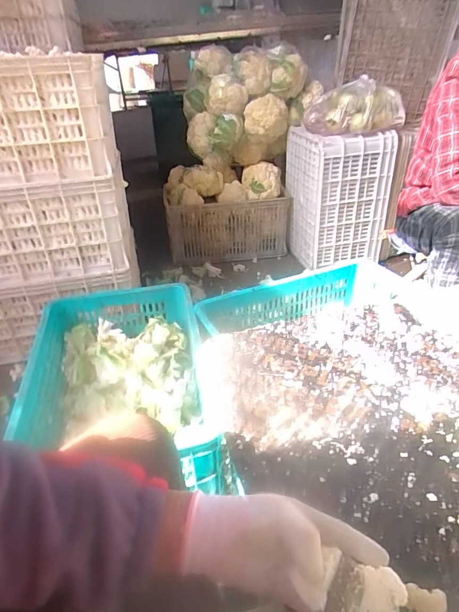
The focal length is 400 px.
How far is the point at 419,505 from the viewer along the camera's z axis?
43.7cm

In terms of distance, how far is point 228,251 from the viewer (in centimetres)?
177.3

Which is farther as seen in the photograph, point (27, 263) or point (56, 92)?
point (27, 263)

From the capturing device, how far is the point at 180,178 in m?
1.715

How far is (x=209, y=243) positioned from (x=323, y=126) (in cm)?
65.3

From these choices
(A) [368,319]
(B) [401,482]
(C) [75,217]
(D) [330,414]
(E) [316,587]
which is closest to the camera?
(E) [316,587]

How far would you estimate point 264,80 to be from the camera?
1564mm

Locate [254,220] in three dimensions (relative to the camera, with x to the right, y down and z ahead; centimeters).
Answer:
(10.6, -36.9, 172.2)

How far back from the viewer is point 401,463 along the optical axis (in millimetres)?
481

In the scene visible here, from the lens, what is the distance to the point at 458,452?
1.595 ft

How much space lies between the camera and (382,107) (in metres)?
1.380

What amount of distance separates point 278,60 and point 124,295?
1127 millimetres

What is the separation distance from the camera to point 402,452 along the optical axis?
1.618ft

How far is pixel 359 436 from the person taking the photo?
0.518 m

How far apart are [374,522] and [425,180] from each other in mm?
1038

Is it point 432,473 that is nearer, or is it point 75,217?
point 432,473

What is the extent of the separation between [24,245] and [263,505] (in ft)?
3.173

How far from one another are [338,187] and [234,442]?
3.945 feet

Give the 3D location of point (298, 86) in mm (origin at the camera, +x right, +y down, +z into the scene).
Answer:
(274, -869, 1584)

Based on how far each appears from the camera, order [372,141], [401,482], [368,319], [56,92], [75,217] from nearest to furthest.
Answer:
1. [401,482]
2. [56,92]
3. [75,217]
4. [368,319]
5. [372,141]

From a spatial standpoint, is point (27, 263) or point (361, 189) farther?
point (361, 189)

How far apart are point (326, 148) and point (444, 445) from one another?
3.845 feet

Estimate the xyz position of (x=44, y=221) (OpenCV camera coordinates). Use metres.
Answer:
(-0.472, -0.215, 1.024)
